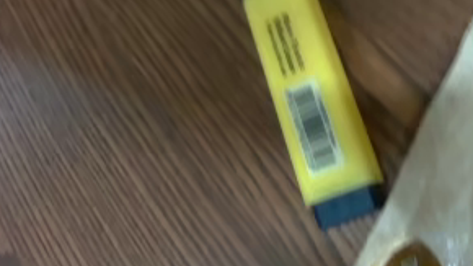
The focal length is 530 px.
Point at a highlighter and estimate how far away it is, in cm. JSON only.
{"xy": [317, 108], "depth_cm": 16.5}
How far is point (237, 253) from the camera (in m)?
0.183
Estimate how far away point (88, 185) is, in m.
0.210
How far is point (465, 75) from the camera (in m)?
0.145
